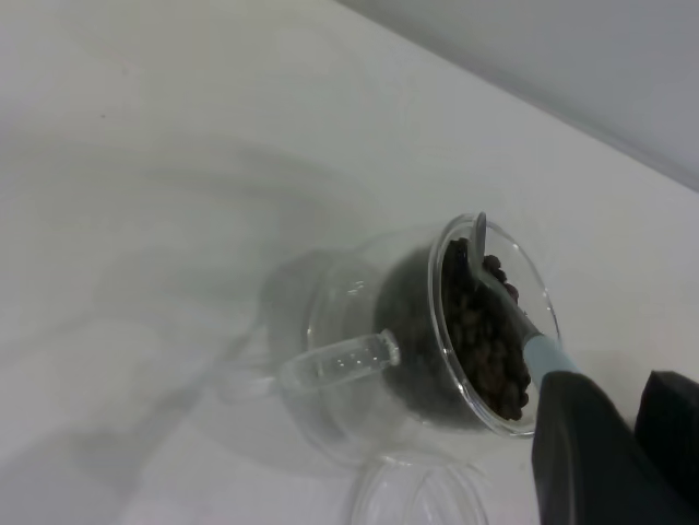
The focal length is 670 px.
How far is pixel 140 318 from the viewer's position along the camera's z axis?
0.773 ft

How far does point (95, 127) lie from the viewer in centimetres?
24.6

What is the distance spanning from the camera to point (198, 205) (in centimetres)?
26.8

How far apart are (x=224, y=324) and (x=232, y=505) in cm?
6.6

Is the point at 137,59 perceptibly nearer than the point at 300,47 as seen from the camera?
Yes

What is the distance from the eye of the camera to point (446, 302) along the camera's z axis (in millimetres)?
245

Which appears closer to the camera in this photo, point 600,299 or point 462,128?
point 462,128

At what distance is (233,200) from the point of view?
0.923ft

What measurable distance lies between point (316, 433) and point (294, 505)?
0.030 meters

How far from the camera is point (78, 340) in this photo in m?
0.218

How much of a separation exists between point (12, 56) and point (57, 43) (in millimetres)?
19

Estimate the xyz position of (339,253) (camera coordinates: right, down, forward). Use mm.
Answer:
(-9, -8, 319)

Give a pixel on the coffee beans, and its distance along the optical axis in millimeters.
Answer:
[481,334], 256 millimeters

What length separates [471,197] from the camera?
0.421 meters

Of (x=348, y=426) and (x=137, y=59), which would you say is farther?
(x=348, y=426)

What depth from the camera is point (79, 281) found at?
0.736ft

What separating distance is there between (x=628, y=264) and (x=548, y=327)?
0.329 metres

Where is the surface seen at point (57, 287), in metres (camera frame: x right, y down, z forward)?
(-0.097, 0.005, 0.218)
